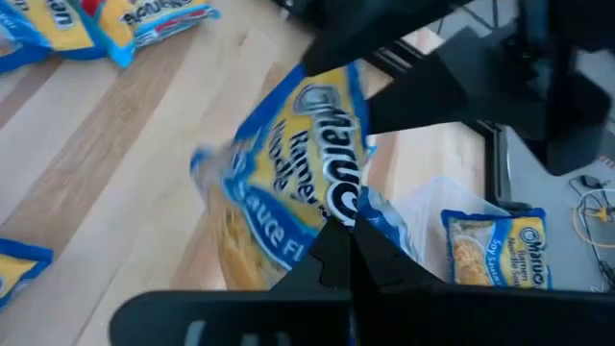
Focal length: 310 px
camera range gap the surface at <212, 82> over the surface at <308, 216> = 0.25 metres
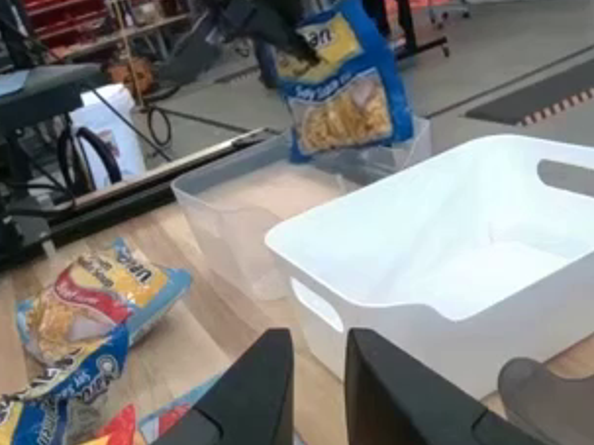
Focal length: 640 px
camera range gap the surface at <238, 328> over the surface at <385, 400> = 0.38 metres
